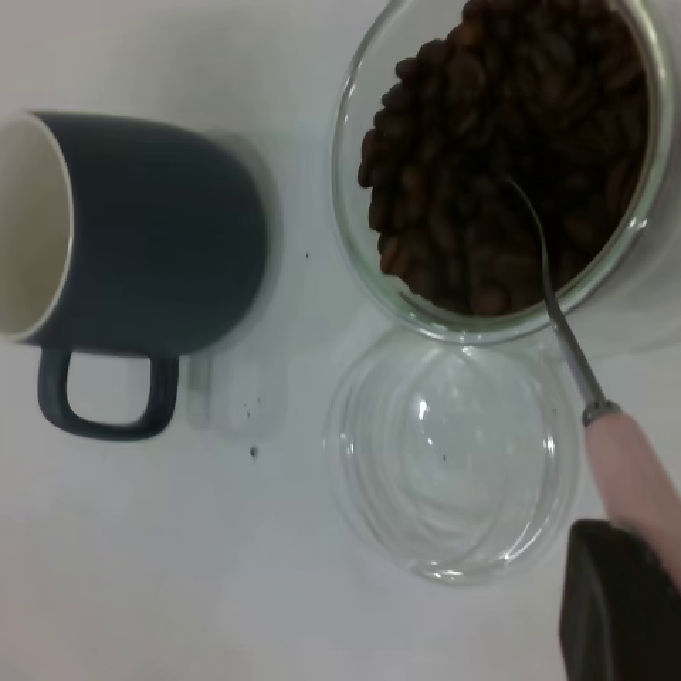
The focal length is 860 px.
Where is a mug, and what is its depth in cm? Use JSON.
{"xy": [117, 230], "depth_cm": 29.5}
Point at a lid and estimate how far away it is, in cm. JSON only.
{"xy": [450, 443], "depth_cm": 29.6}
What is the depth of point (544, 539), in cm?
27.4
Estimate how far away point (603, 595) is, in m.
0.103
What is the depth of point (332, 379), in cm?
33.1
